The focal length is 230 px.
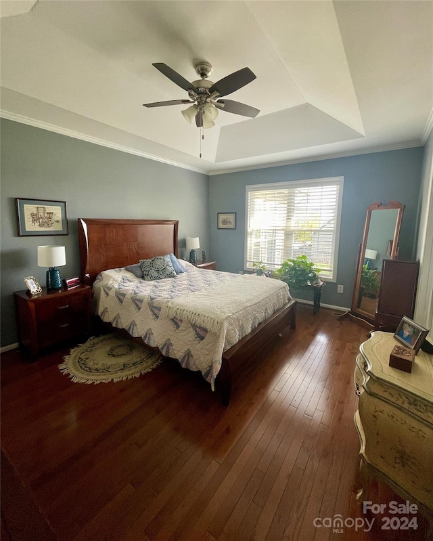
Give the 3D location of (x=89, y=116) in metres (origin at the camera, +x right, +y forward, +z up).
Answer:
(-1.36, 2.47, 1.65)

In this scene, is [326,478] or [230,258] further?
[230,258]

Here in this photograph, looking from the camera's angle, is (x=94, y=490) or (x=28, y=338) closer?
(x=94, y=490)

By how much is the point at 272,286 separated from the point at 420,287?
1535 mm

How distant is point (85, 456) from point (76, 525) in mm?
375

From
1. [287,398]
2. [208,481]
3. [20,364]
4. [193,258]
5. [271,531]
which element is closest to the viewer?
[271,531]

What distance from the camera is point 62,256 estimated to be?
2.55 m

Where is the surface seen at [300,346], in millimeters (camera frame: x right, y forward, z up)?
(1021, 2826, -926)

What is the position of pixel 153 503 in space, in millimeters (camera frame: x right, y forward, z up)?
(-329, 1218, -1225)

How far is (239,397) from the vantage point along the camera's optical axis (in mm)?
1987

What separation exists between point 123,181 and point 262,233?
8.85 ft

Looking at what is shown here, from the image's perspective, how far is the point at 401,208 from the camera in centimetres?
307

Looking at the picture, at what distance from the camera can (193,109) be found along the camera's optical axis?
2.10 m

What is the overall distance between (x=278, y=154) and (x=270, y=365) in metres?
3.15

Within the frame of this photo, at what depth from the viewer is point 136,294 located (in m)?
2.54

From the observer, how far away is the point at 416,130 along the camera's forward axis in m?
2.72

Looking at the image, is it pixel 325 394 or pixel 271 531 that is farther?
pixel 325 394

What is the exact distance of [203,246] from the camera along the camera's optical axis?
5.28 m

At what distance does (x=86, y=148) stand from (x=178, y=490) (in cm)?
366

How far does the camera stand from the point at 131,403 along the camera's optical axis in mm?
1896

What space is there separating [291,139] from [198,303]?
273 cm

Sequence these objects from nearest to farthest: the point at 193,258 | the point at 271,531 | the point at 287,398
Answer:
the point at 271,531 → the point at 287,398 → the point at 193,258

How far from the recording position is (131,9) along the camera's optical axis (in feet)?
5.15
